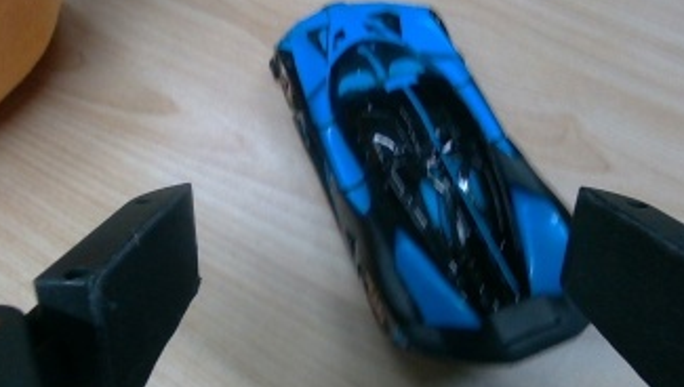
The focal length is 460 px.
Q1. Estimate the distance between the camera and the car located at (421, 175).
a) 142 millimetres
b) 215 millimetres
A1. a

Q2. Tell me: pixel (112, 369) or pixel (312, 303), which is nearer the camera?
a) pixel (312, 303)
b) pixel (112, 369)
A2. b

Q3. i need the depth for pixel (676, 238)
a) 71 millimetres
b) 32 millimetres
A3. a

